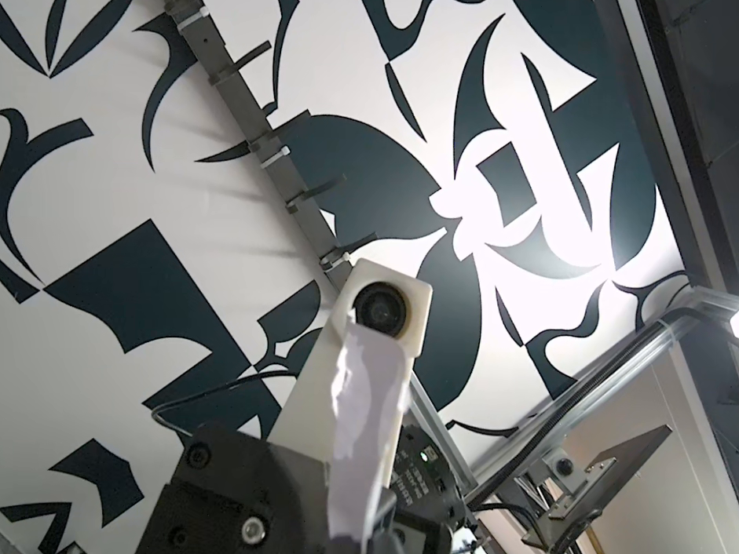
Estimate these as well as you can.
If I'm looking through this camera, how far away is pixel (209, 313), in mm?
approx. 634 mm

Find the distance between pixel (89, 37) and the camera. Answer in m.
approx. 0.540 m

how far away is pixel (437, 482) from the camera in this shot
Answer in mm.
approx. 267 mm

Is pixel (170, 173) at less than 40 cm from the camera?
no

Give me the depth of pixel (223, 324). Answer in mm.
approx. 643 mm

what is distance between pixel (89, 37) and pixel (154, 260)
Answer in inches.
approx. 9.1 in

